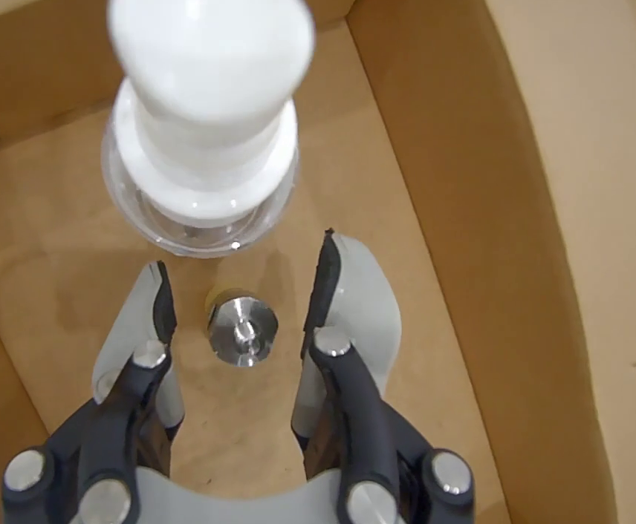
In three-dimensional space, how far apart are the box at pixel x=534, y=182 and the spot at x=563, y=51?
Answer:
0.059 meters
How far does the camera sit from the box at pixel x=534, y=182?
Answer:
0.129 meters
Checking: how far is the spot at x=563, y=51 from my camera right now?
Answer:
0.143 meters
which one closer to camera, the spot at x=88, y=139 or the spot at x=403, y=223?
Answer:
the spot at x=88, y=139
